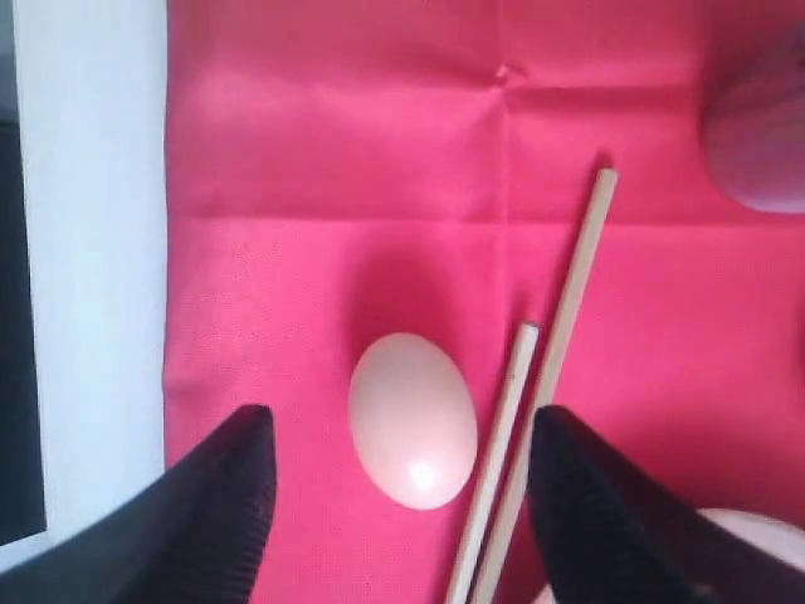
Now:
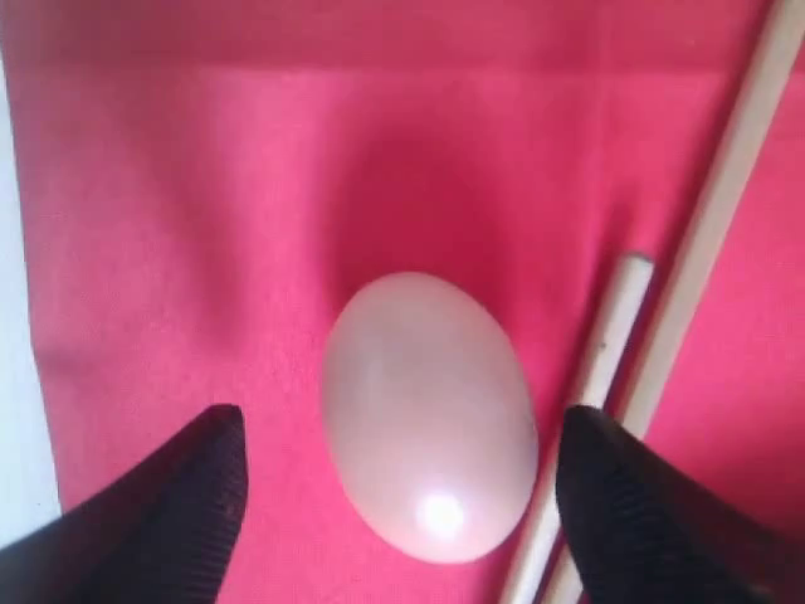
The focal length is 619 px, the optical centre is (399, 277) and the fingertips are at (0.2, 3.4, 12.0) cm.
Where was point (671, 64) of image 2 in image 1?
[541, 219]
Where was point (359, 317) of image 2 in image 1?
[373, 359]
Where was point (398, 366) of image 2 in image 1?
[397, 388]
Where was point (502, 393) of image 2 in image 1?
[457, 405]
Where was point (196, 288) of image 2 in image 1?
[271, 343]
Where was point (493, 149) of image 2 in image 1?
[446, 263]
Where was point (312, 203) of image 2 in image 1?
[342, 293]
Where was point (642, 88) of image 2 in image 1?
[526, 231]
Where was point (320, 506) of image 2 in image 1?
[345, 475]
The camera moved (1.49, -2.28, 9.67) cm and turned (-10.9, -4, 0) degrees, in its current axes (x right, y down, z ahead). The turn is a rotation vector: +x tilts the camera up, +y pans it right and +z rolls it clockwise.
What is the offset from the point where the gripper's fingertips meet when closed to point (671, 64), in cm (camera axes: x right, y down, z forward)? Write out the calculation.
In image 1: (541, 219)
Lens distortion: small
With the camera's turn undone = (541, 219) rotated by (10.9, 4, 0) degrees = (594, 94)
Shift in x = 594 - 671 = -77 px
Pixels from centre = 594 - 399 = 195 px
Depth = (focal length * move right - pixels from centre * move ahead) / shift = (619 * 1.49 - 195 * 9.67) / (-77) = (922.31 - 1885.65) / (-77) = -963.34 / (-77) = 12.5 cm
Right of the camera = (x - centre x) * depth / focal length = (671 - 399) * 12.5 / 619 = 5.5 cm
Down from the camera = (y - centre y) * depth / focal length = (64 - 277) * 12.5 / 619 = -4.3 cm
Offset = (right, down, depth) - fingertips = (5.5, -4.3, 12.5) - (0.2, 3.4, 12.0) = (5.3, -7.7, 0.5) cm
Is that point where the fingertips would close? no
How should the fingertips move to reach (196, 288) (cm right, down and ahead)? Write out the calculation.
In image 1: (271, 343)
Lens distortion: small
With the camera's turn undone = (271, 343) rotated by (10.9, 4, 0) degrees = (316, 225)
Shift in x = 316 - 196 = 120 px
Pixels from centre = 316 - 399 = -83 px
Depth = (focal length * move right - pixels from centre * move ahead) / shift = (619 * 1.49 - (-83) * 9.67) / 120 = (922.31 - (-802.61)) / 120 = 1724.92 / 120 = 14.4 cm
Right of the camera = (x - centre x) * depth / focal length = (196 - 399) * 14.4 / 619 = -4.7 cm
Down from the camera = (y - centre y) * depth / focal length = (288 - 277) * 14.4 / 619 = 0.3 cm
Offset = (right, down, depth) - fingertips = (-4.7, 0.3, 14.4) - (0.2, 3.4, 12.0) = (-4.9, -3.1, 2.4) cm
Is that point where the fingertips would close? no
